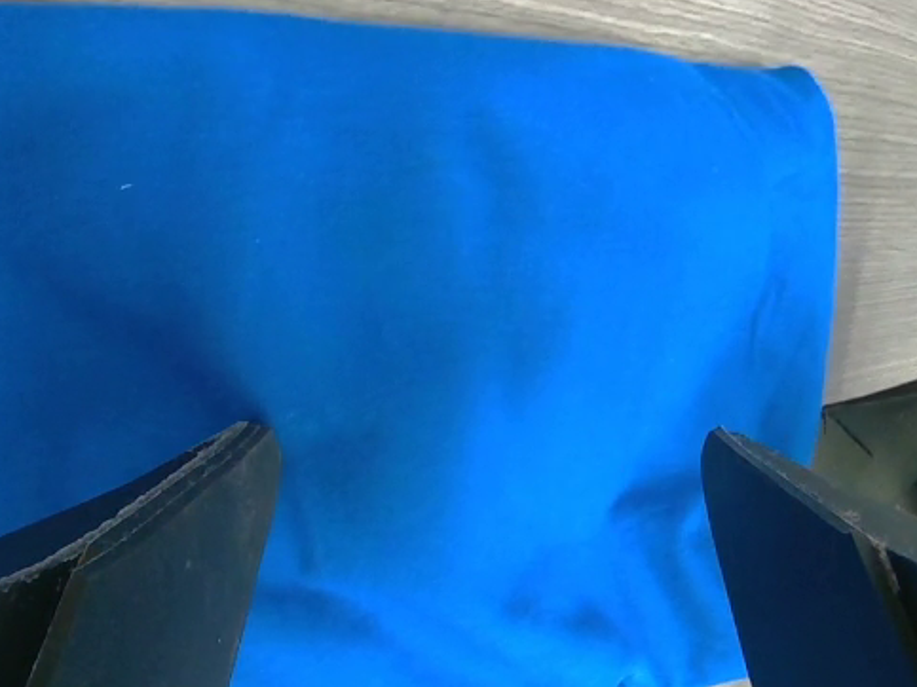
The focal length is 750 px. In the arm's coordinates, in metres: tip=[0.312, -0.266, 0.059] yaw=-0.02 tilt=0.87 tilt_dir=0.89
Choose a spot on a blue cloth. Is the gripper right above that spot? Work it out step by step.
Blue cloth: pixel (492, 270)
Going straight down, the gripper lands at: (433, 420)
Gap right in the image ~ 0.015 m
Gap up in the image ~ 0.032 m
Image right, in the arm's axes = (cos(yaw), sin(yaw)) = (cos(-0.02), sin(-0.02)) = (1.000, -0.020)
Image up, in the arm's axes = (-sin(yaw), cos(yaw)) = (0.020, 1.000)
Move = gap right * image right + gap up * image up = 0.015 * (1.000, -0.020) + 0.032 * (0.020, 1.000) = (0.016, 0.032) m
Target = tip + move = (0.312, -0.266) + (0.016, 0.032) = (0.328, -0.234) m
Length of the move = sqrt(0.016**2 + 0.032**2) = 0.036 m
Lined up (within 0.02 m)? 0.036 >= 0.02, so no
